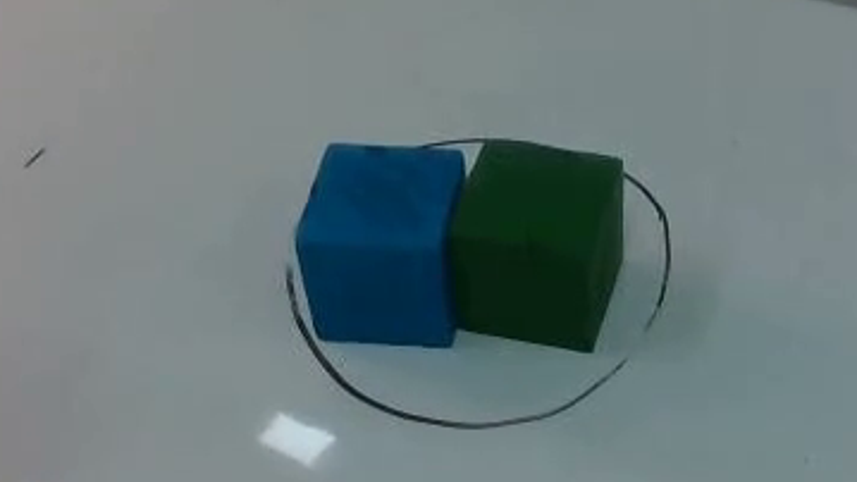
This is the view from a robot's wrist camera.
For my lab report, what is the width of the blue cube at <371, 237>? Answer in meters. Roughly 0.049 m
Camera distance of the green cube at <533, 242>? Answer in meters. Roughly 0.464 m
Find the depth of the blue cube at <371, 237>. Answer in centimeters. Roughly 47.0 cm
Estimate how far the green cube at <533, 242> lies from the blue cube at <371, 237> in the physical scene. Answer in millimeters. Roughly 53 mm
